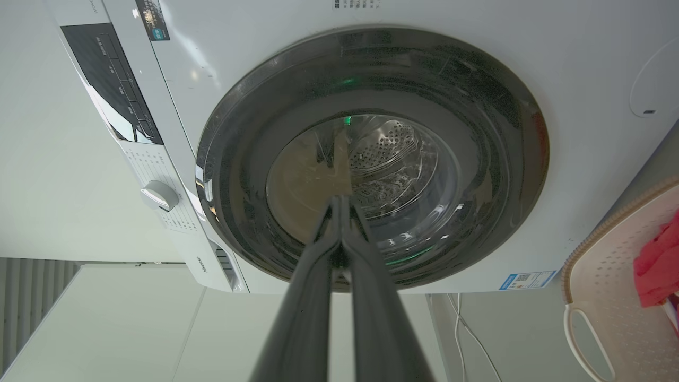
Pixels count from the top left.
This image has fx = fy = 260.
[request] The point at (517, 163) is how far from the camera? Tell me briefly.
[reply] 34.4 cm, roughly.
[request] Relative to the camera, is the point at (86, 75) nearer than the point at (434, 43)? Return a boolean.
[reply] false
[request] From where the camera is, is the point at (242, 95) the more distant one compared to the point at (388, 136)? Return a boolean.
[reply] false
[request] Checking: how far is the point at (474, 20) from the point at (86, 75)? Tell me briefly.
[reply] That's roughly 48.4 cm.
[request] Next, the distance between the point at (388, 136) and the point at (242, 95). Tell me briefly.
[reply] It comes to 21.5 cm.
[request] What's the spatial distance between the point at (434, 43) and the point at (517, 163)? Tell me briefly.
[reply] Straight line: 20.1 cm.
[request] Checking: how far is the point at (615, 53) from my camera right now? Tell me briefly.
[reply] 30.4 cm.
